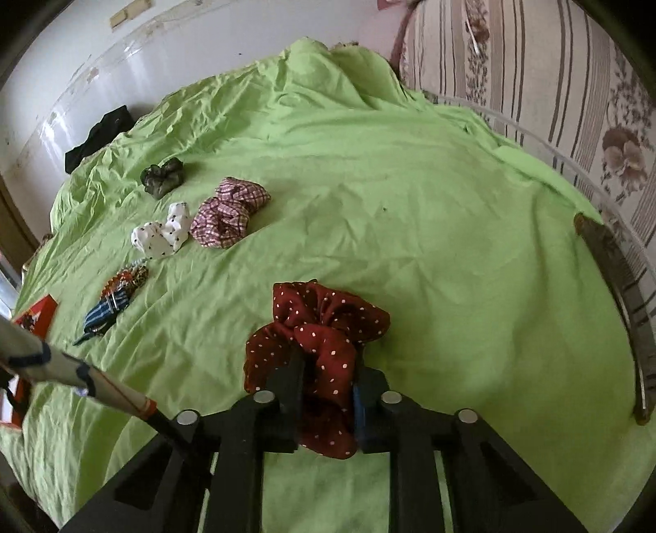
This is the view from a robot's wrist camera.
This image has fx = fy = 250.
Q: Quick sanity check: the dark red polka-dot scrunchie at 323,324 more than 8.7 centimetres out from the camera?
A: Yes
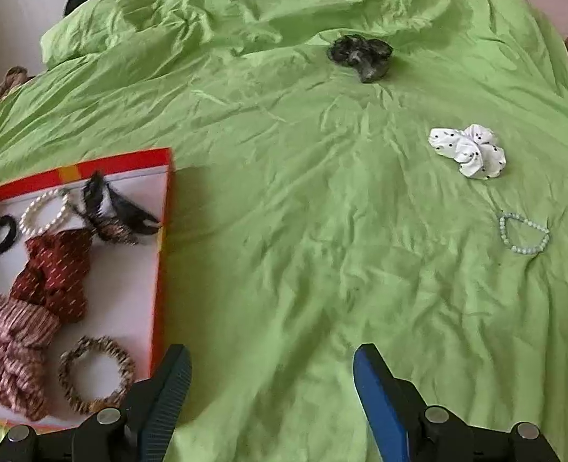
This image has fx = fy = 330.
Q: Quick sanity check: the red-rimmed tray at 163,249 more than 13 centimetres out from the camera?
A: Yes
